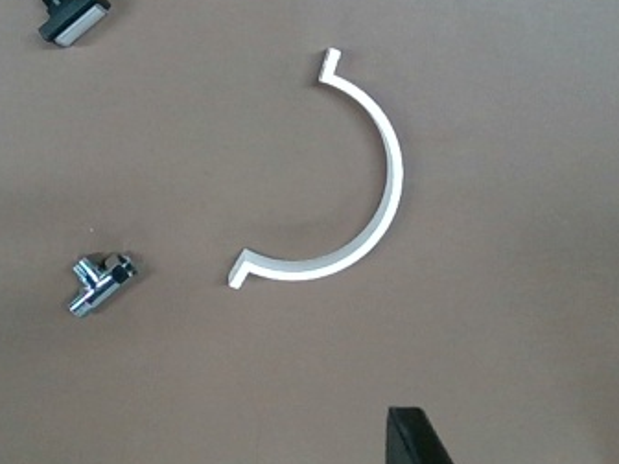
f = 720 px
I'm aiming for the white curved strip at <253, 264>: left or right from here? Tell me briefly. Right, that's it.
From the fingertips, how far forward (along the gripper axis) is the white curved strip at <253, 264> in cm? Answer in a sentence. I'd say 37.6cm.
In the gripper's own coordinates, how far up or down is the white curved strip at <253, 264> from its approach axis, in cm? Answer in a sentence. Move 5.2cm down.
